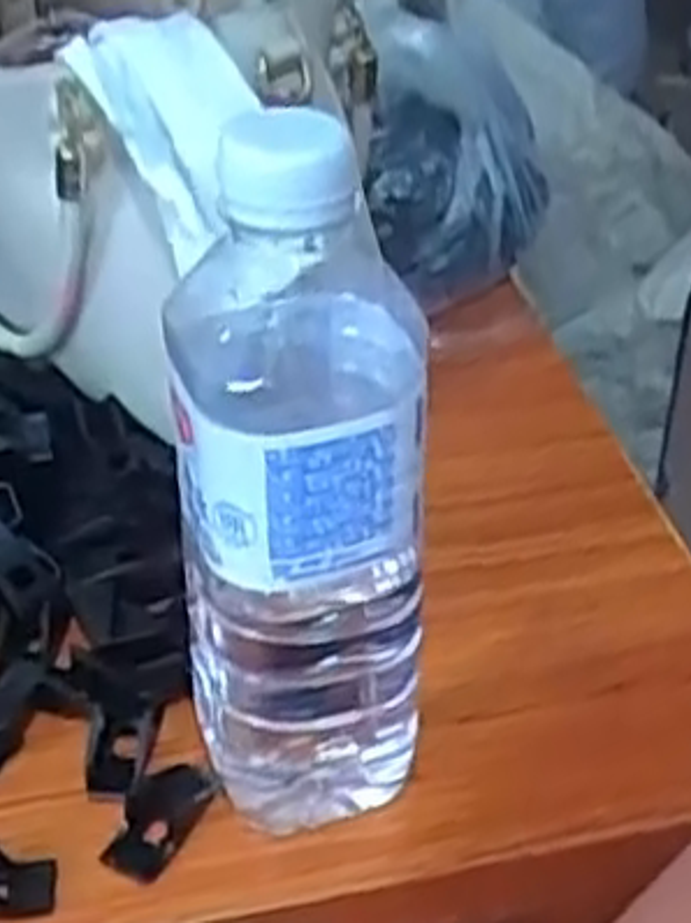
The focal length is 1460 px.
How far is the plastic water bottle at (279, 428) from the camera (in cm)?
39.6
